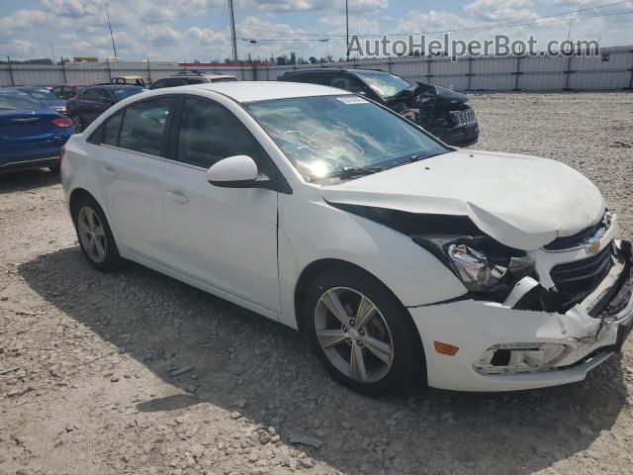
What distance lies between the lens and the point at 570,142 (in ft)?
35.5

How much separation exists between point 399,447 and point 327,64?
37377mm

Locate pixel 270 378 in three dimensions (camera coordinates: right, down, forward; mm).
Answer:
(-287, 880, 3135)

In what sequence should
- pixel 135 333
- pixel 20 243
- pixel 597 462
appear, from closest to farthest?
pixel 597 462
pixel 135 333
pixel 20 243

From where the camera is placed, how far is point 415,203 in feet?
8.41

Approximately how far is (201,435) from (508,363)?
1614 mm

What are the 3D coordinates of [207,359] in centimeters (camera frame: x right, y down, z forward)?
(-73, 82, 336)

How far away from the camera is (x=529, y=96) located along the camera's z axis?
1006 inches

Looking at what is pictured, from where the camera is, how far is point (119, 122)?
14.3 ft

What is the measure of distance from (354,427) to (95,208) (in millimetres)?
3162

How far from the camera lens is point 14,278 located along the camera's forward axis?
189 inches

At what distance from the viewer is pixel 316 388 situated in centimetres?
300

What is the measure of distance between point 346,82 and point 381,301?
7.30 metres

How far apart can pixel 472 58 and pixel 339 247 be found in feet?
106

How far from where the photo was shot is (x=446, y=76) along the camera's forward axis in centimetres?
3231

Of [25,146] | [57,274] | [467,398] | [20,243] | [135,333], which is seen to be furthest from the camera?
[25,146]

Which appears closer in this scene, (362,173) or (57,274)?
(362,173)

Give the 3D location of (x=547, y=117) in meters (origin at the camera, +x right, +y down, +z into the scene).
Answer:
(7.37, -3.84, 16.03)

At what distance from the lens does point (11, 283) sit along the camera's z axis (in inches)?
185

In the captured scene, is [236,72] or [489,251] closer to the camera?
[489,251]

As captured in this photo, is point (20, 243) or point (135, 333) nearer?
point (135, 333)

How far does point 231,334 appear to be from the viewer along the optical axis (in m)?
3.66

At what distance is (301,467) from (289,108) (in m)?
2.29
